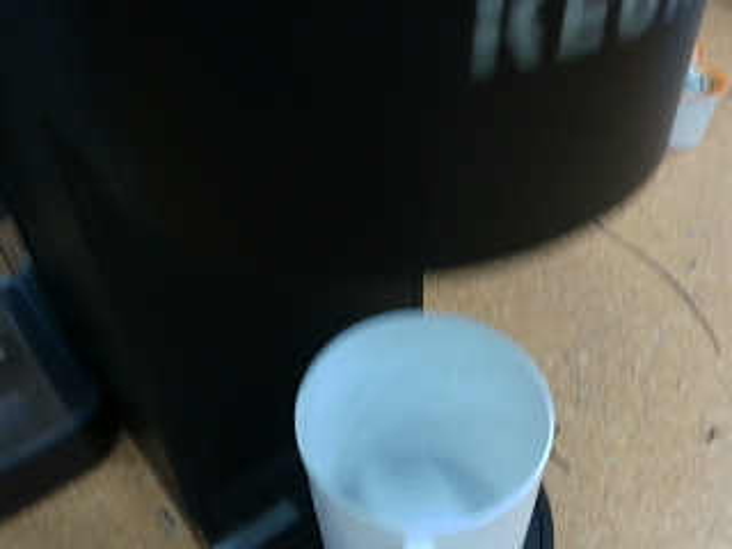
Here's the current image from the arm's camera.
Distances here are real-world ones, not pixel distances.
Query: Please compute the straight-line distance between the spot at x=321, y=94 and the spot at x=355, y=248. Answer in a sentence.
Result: In the real scene, the spot at x=321, y=94 and the spot at x=355, y=248 are separated by 2.5 centimeters, point to point.
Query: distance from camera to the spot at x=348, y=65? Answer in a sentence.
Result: The camera's distance to the spot at x=348, y=65 comes out to 8.8 centimeters.
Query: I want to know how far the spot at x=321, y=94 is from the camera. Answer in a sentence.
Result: In this image, the depth of the spot at x=321, y=94 is roughly 9.1 centimeters.
